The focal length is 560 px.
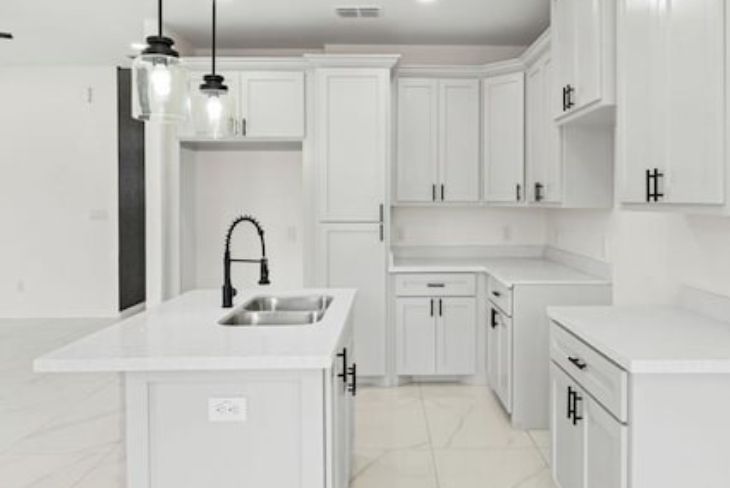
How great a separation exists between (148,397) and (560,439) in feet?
5.43

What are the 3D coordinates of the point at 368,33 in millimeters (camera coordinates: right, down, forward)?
(35, -1719, 4464)

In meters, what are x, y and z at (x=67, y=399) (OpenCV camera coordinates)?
(-2.07, 1.07, 4.16)

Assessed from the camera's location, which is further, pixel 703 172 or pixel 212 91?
pixel 212 91

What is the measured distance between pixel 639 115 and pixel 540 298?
4.90 feet

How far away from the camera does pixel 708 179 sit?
1766 mm

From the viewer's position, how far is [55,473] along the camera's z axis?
122 inches

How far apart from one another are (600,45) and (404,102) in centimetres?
210

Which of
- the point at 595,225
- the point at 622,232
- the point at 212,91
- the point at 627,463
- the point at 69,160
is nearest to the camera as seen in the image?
the point at 627,463

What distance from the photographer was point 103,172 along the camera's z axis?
20.6ft

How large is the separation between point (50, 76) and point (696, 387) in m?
6.68

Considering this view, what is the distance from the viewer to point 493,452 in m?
3.19

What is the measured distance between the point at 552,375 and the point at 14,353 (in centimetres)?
477

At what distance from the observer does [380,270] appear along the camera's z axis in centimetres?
426

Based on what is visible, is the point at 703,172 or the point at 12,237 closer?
the point at 703,172

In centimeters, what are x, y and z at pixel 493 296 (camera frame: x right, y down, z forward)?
(91, 36, 391)

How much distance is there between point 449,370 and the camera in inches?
169

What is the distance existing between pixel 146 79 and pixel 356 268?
2.51m

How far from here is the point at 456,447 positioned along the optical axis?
327 cm

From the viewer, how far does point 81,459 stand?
3254 mm

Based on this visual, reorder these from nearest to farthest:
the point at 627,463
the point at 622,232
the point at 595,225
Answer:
the point at 627,463 → the point at 622,232 → the point at 595,225

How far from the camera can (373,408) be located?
3927 millimetres
